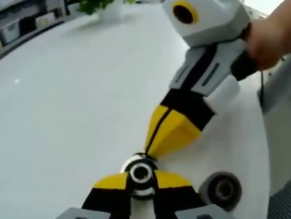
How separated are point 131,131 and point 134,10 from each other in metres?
1.101

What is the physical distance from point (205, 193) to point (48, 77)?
14.54 inches

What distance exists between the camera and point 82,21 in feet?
2.729

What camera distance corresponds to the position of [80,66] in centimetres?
31.4

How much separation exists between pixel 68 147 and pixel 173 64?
0.248 meters

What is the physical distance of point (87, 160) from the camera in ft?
0.499

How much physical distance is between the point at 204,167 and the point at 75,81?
10.45 inches

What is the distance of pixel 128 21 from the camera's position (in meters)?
0.633

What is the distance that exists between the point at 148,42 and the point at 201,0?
0.319m

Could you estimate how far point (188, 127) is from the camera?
4.53 inches

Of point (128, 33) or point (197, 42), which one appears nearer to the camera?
point (197, 42)

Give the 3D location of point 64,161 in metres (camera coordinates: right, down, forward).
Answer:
(-0.096, 0.062, 0.150)

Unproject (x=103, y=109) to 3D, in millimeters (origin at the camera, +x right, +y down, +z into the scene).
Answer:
(-61, 0, 209)

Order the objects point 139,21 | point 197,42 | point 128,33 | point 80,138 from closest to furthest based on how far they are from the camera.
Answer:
point 197,42 → point 80,138 → point 128,33 → point 139,21

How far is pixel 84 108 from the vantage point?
21.3cm

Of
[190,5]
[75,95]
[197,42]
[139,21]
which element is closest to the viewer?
[190,5]

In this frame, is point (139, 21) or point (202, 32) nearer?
point (202, 32)

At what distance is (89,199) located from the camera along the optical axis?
0.229 feet

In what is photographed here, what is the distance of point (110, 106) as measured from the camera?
0.700ft

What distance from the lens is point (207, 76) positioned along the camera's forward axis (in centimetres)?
11.7

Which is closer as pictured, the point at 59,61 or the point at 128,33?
the point at 59,61

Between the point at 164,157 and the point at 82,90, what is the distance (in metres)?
0.183

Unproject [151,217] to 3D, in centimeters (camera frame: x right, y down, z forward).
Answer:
(0.6, 9.8, 11.0)
